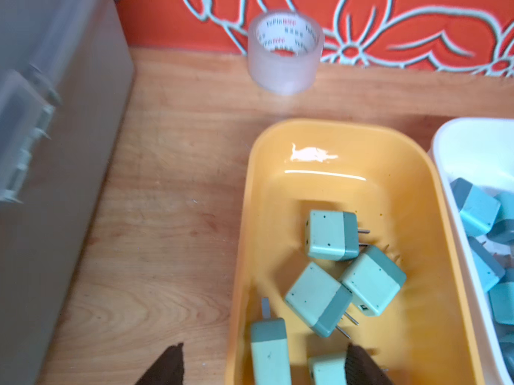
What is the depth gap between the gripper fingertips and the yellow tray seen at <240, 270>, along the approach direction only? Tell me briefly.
81 mm from the fingertips.

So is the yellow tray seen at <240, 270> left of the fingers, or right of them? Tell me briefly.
Hmm, left.

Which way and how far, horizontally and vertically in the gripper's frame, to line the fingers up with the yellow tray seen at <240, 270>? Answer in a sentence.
Shift 15 mm left and 26 mm down.

